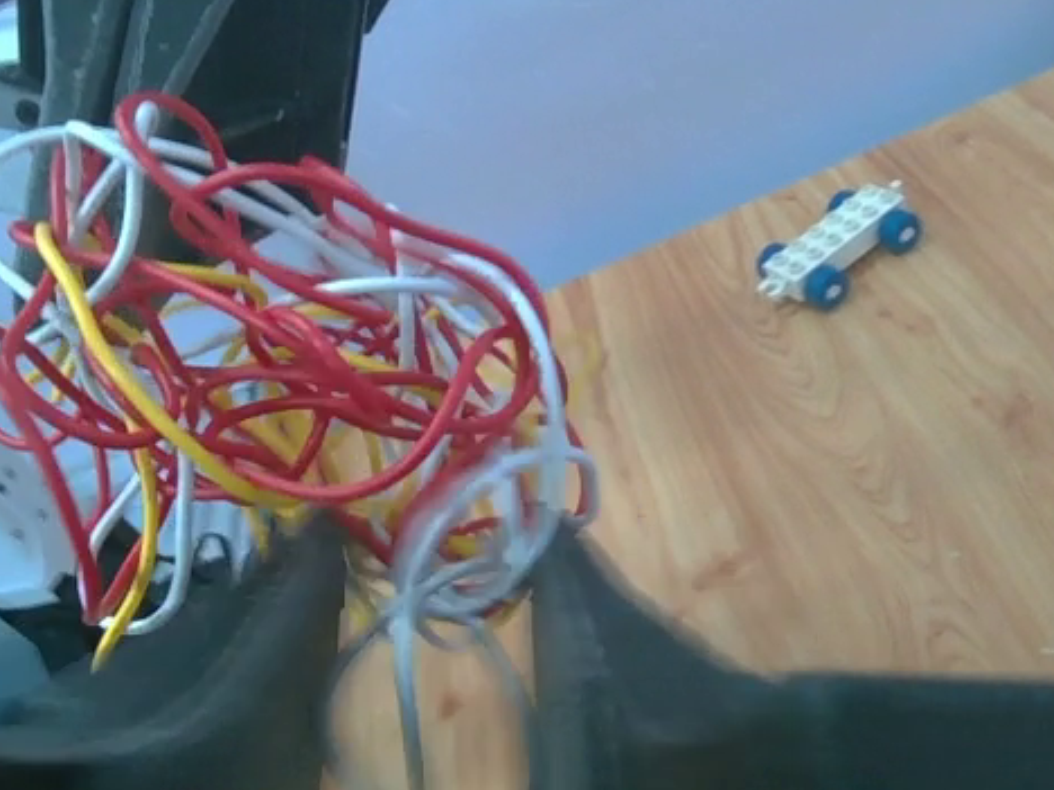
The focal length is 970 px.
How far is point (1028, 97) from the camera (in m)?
0.69
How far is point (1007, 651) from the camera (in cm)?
43.7
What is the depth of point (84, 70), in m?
0.16
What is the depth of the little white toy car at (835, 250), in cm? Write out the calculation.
True size: about 10.8 cm
Edges: (772, 298), (904, 200)
Size in pixels = sqrt((904 - 772)^2 + (298 - 200)^2) = 164 px
Depth = focal length * true size / size in pixels = 970 * 10.8 / 164 = 63.9 cm
